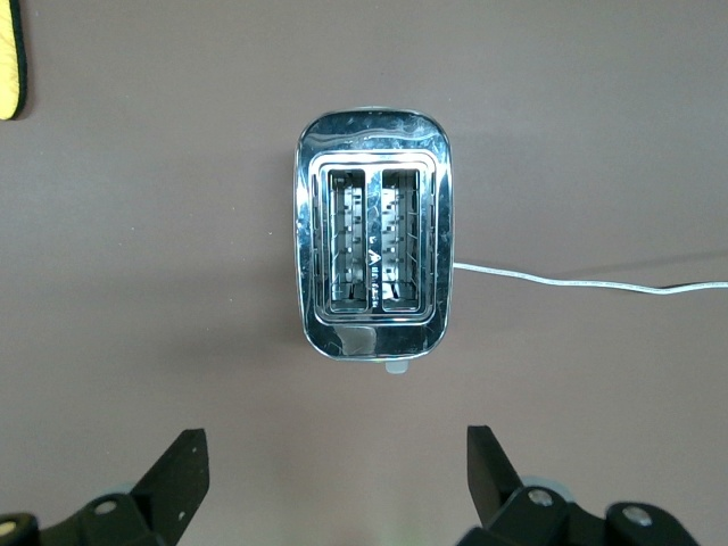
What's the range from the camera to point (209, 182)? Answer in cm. From where the picture was taken, point (209, 182) is about 59.7 cm away.
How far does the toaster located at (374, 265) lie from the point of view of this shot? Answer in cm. Seen from the camera, the toaster located at (374, 265) lies at a depth of 43.7 cm.
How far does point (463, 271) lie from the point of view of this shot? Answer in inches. In this image, the depth of point (463, 271) is roughly 24.3 in.
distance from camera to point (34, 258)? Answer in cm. Measured from the camera, point (34, 258) is 61.1 cm away.
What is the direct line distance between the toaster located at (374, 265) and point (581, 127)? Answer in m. The straight-line distance between the toaster located at (374, 265) and point (581, 127) is 0.370 m.
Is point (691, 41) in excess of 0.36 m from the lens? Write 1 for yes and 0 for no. 1
